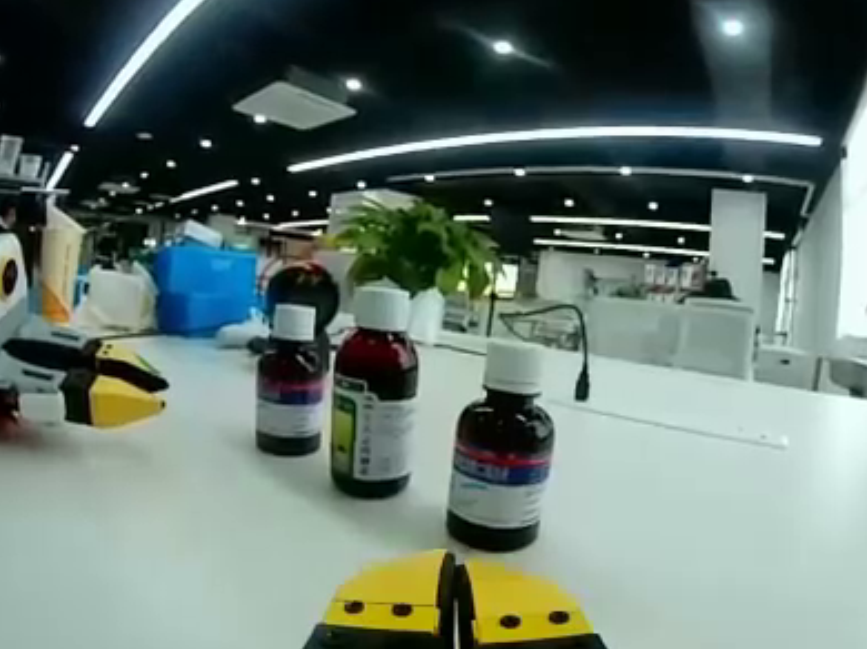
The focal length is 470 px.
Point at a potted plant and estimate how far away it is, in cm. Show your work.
Pixel: (419, 250)
Endpoints: (363, 207), (455, 292)
Size in the image = sqrt((455 - 363)^2 + (292 - 207)^2) = 125 px
True size ≈ 27.6 cm
Distance = focal length * true size / size in the image = 470 * 27.6 / 125 = 103.8 cm
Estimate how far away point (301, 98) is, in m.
3.75
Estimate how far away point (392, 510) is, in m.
0.24
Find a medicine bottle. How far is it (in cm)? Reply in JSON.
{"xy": [290, 363], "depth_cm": 29.3}
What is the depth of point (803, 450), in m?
0.40
